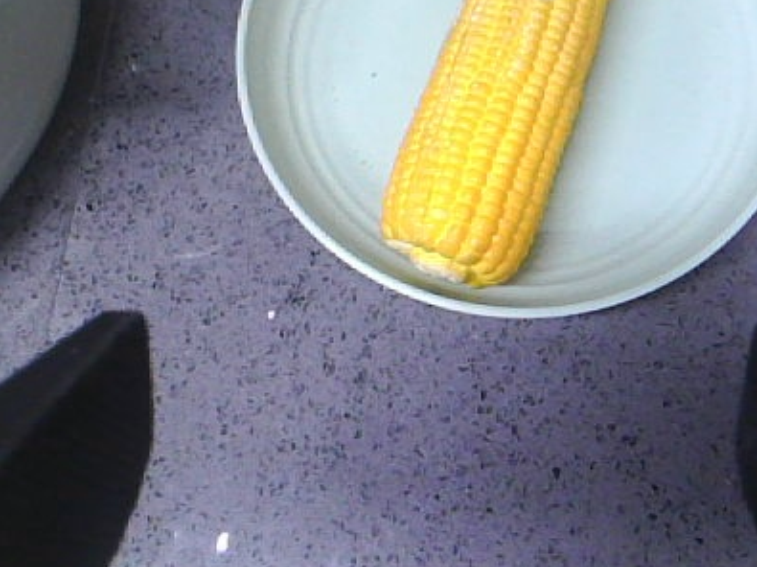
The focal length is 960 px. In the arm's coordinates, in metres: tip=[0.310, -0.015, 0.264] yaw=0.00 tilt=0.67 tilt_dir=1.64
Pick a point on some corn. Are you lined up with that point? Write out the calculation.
Corn: at (466, 196)
Spot straight below the gripper: (478, 423)
Offset right in the picture: about -0.004 m
Offset up in the picture: about 0.065 m
Picture right, in the arm's axes = (cos(yaw), sin(yaw)) = (cos(0.00), sin(0.00)) = (1.000, 0.000)
Picture up, in the arm's axes = (-sin(yaw), cos(yaw)) = (0.000, 1.000)
Move = offset right * picture right + offset up * picture up = -0.004 * (1.000, 0.000) + 0.065 * (0.000, 1.000) = (-0.004, 0.065) m
Goal = tip + move = (0.310, -0.015) + (-0.004, 0.065) = (0.306, 0.050) m
Length of the move = sqrt((-0.004)^2 + 0.065^2) = 0.065 m
Lined up (within 0.02 m)? 0.065 >= 0.02, so no
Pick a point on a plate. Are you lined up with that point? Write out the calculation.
Plate: at (679, 148)
Spot straight below the gripper: (478, 423)
Offset right in the picture: about 0.069 m
Offset up in the picture: about 0.093 m
Picture right, in the arm's axes = (cos(yaw), sin(yaw)) = (cos(0.00), sin(0.00)) = (1.000, 0.000)
Picture up, in the arm's axes = (-sin(yaw), cos(yaw)) = (0.000, 1.000)
Move = offset right * picture right + offset up * picture up = 0.069 * (1.000, 0.000) + 0.093 * (0.000, 1.000) = (0.069, 0.093) m
Goal = tip + move = (0.310, -0.015) + (0.069, 0.093) = (0.379, 0.078) m
Length of the move = sqrt(0.069^2 + 0.093^2) = 0.116 m
Lined up (within 0.02 m)? 0.116 >= 0.02, so no
